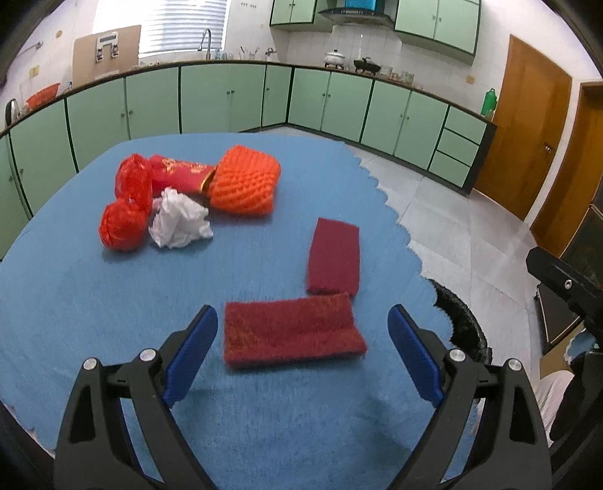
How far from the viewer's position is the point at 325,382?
0.12 meters

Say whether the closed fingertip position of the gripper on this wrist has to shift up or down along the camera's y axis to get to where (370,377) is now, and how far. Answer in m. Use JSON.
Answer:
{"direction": "down", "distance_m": 0.042}

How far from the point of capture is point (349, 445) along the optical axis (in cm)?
8.8

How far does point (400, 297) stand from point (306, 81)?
2.60m

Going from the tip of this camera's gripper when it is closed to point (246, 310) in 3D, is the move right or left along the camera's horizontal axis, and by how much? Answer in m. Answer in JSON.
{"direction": "left", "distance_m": 0.034}

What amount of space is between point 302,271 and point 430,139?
6.979 ft

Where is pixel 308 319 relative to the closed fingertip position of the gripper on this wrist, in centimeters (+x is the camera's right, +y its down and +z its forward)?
(0.3, 0.7, 0.0)

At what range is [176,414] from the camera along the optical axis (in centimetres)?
8.6

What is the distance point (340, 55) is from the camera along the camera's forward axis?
6.128ft

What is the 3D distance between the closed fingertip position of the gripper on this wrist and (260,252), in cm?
7.4

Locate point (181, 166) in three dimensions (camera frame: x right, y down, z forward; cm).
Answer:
(-12.5, -8.3, 20.1)

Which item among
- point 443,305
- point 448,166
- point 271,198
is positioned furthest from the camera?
point 448,166

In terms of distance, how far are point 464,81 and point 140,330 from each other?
286.2cm

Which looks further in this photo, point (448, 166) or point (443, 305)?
point (448, 166)

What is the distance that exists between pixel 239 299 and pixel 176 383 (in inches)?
3.54

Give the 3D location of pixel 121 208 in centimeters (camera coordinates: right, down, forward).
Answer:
(-15.4, -3.3, 14.9)

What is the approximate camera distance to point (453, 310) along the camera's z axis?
44.1 cm

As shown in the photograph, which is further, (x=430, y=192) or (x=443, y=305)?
(x=430, y=192)

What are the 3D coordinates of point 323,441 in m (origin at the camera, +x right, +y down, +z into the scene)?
(0.010, 0.101, 0.089)

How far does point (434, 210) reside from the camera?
1.39 m

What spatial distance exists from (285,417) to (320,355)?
4.1cm

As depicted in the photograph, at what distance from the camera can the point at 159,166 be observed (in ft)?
0.65

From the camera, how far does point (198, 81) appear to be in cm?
130.4

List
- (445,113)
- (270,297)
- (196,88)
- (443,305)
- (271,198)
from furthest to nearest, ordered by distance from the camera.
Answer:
(445,113), (196,88), (443,305), (271,198), (270,297)

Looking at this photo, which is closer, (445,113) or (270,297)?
(270,297)

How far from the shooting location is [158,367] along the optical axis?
0.06m

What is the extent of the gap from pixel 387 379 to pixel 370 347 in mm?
24
